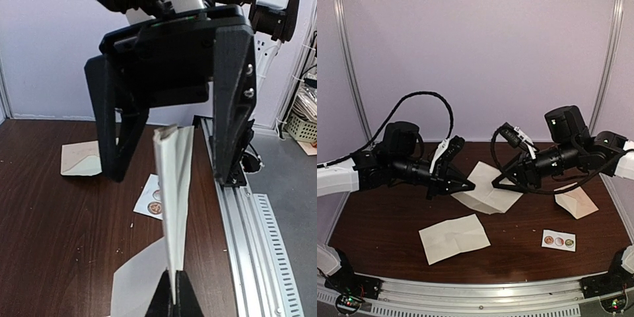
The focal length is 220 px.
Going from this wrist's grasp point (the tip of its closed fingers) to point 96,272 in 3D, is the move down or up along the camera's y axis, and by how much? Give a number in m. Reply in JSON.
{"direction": "down", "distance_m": 0.135}

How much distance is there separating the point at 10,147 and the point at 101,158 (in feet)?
1.947

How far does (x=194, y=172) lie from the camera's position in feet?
1.767

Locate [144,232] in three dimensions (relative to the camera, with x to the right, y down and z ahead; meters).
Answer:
(-0.028, 0.139, 0.403)

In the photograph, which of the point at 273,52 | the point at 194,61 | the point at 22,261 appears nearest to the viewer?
the point at 194,61

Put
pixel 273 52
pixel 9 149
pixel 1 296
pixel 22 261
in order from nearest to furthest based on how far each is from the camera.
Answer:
pixel 1 296 < pixel 22 261 < pixel 273 52 < pixel 9 149

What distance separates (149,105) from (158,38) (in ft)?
0.219

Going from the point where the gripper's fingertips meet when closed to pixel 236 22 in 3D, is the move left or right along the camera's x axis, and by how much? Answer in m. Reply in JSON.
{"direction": "right", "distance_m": 0.034}

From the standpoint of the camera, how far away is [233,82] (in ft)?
0.321

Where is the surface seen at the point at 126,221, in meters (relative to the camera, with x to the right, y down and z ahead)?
(-0.063, 0.122, 0.418)

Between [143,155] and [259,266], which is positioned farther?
[143,155]

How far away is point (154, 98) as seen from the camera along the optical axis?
0.171m

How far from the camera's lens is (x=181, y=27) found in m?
0.115

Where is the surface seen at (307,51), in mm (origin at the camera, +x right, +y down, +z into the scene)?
(455, -340, 528)

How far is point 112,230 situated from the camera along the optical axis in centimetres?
40.0

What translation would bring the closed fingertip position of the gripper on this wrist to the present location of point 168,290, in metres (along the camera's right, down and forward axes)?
(-0.004, -0.007, -0.018)

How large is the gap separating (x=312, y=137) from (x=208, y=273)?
628 mm

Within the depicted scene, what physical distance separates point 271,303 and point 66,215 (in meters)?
0.422

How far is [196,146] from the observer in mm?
620

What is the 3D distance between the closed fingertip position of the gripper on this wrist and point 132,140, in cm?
9.7

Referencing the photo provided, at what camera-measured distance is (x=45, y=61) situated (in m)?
0.612

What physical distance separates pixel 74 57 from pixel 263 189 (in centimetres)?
65.6

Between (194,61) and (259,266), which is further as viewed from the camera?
(259,266)

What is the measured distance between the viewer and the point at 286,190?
503mm

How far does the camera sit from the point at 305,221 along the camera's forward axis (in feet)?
1.409

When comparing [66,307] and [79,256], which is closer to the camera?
[66,307]

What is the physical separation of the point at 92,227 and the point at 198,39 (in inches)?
14.97
